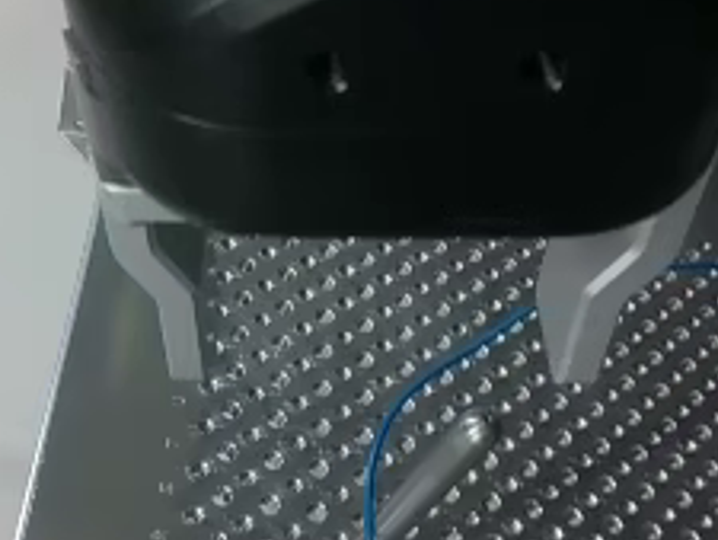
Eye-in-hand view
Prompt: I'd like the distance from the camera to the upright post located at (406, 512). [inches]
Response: roughly 10.9 in

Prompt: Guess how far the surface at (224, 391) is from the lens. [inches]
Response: roughly 16.4 in

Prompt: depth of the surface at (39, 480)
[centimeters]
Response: roughly 36.6 cm

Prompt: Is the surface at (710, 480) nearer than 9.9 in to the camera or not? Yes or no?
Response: no

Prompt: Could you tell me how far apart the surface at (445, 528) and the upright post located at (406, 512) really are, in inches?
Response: roughly 5.8 in

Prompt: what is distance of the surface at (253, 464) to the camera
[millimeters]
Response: roughly 400 mm

